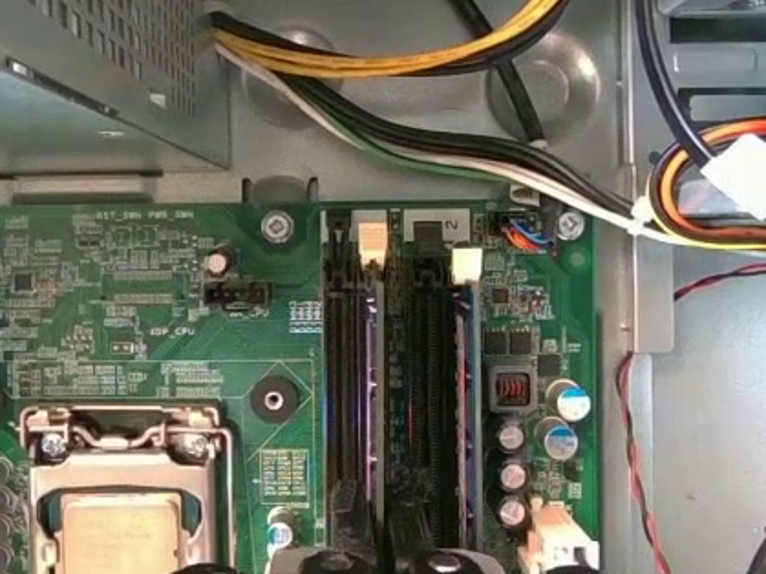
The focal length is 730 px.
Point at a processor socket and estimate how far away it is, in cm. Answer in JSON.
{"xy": [128, 488], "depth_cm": 17.9}
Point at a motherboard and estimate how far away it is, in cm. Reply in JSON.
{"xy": [24, 412], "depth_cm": 17.9}
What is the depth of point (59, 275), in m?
0.184
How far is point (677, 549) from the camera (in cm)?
19.5
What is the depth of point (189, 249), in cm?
18.3
